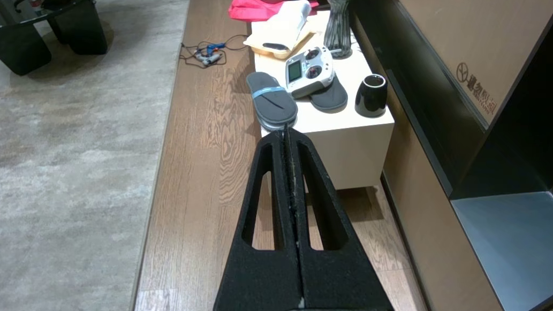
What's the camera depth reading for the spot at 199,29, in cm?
It's roughly 219 centimetres from the lens.
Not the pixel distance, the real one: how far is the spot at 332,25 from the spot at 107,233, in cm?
About 110 centimetres, straight-line.
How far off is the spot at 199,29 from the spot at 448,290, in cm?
Roughly 197 centimetres.
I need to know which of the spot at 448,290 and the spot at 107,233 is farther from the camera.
My answer is the spot at 107,233.
